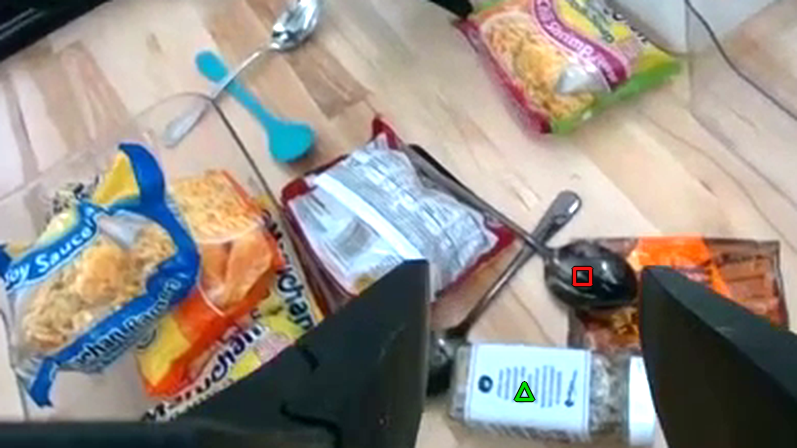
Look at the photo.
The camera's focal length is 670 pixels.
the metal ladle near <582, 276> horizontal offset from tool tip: Right 5.1 cm.
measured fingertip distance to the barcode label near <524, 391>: 25.7 cm.
